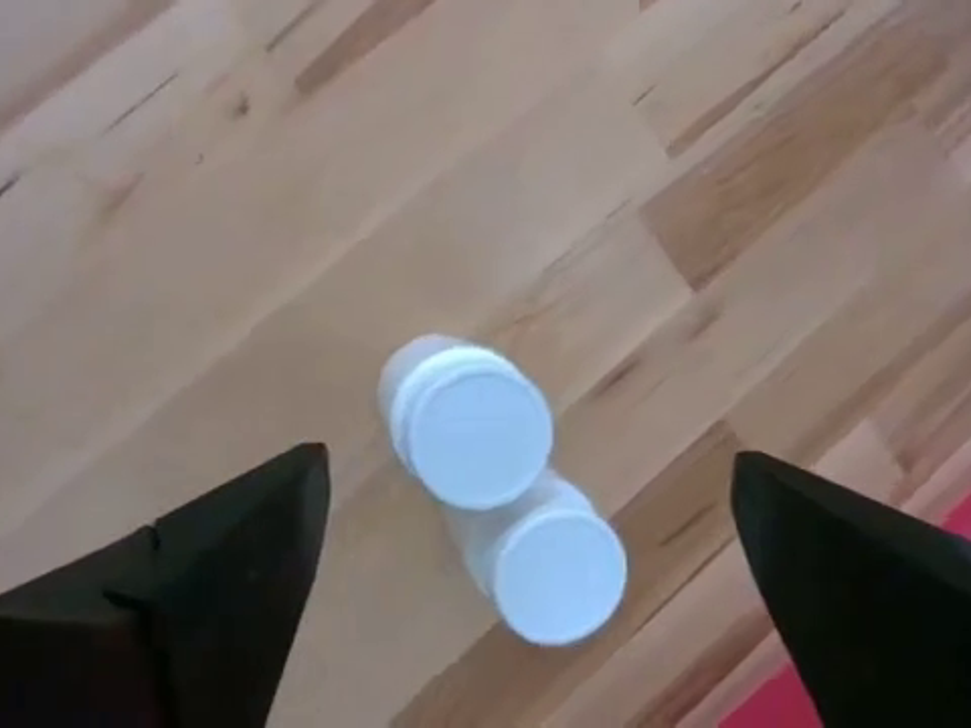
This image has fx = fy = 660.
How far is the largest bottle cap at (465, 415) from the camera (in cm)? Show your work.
Actual span: about 3.5 cm
Edge pixels: (410, 471), (515, 366)
Span in pixels = sqrt((515 - 410)^2 + (471 - 366)^2) = 148 px
Distance = focal length * actual span / span in pixels = 660 * 3.5 / 148 = 15.6 cm
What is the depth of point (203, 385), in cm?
20.7
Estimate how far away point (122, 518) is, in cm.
20.6
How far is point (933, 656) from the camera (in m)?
0.066
